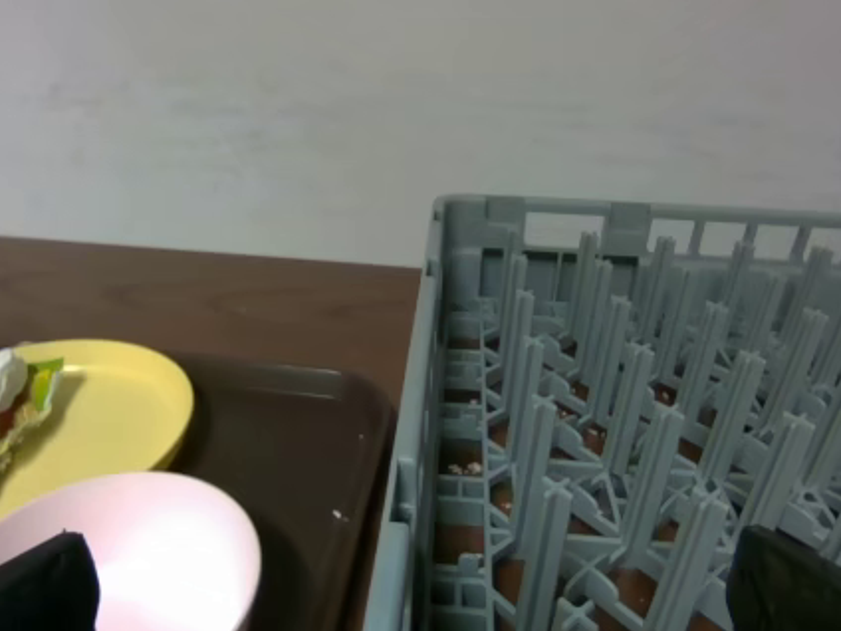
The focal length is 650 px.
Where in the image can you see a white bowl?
x=118, y=582
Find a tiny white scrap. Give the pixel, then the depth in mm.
x=340, y=516, 333 millimetres
